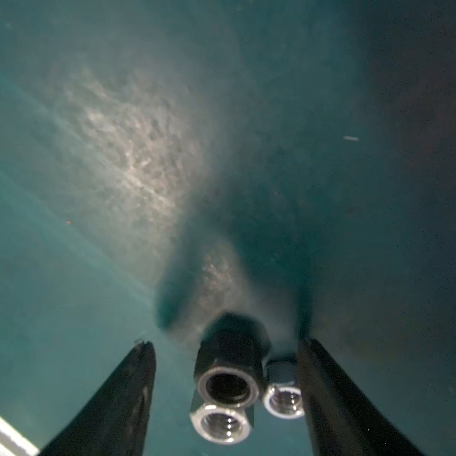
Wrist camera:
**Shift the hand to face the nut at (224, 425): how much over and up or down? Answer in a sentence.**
I'd say 0.002 metres right and 0.027 metres down.

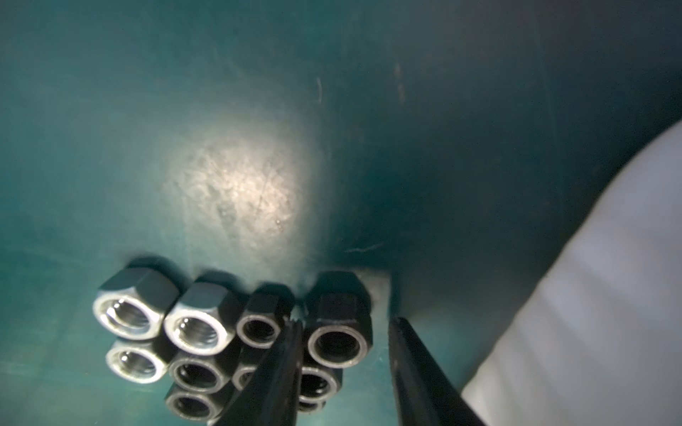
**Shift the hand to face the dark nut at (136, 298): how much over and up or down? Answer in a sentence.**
I'd say 0.072 metres left and 0.024 metres up.

